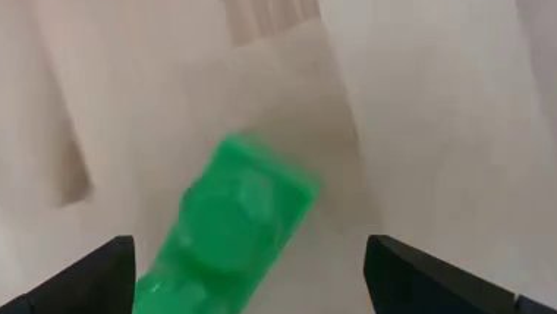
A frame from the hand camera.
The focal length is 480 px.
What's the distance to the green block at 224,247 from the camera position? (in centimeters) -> ~12.1 cm
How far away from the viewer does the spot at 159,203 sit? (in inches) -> ~6.4 in
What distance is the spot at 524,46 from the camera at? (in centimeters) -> ~13.2 cm
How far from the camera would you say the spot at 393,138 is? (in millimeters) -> ~142 mm
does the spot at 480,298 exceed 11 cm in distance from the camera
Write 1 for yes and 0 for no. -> 0
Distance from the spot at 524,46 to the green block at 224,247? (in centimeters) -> ~9.2 cm
